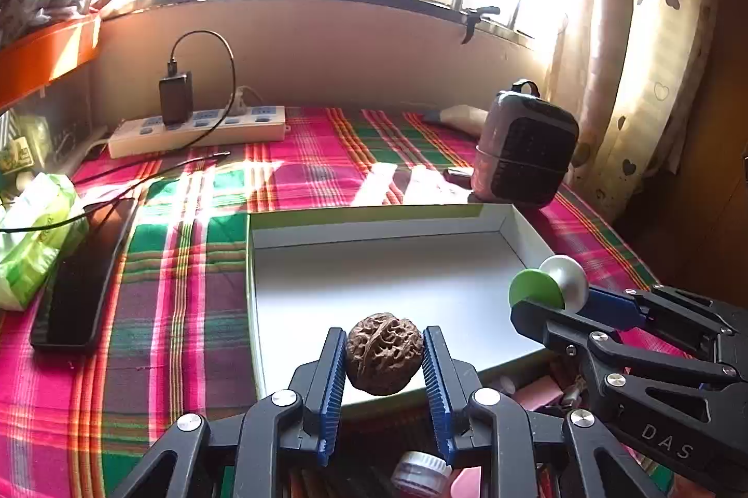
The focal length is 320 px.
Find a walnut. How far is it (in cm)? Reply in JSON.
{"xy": [385, 345], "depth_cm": 10.4}
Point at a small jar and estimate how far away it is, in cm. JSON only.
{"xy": [419, 474], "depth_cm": 12.3}
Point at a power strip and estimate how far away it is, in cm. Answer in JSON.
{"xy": [261, 123], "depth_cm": 35.7}
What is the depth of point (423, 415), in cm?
16.9
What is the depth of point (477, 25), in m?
0.489
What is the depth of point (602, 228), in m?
0.394
